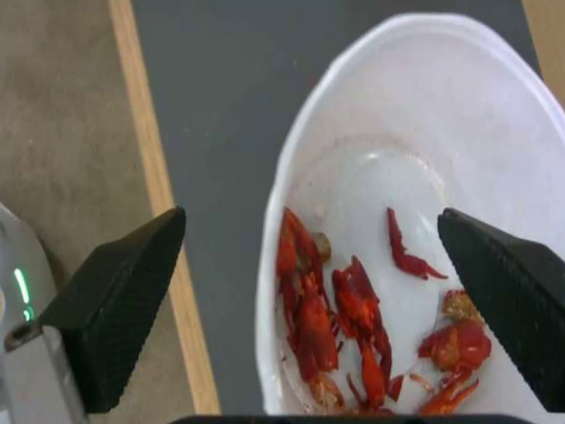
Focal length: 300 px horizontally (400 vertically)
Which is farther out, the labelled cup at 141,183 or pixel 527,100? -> not found
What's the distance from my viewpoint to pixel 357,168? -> 9.7in
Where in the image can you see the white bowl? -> 435,148
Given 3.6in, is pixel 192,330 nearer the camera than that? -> no
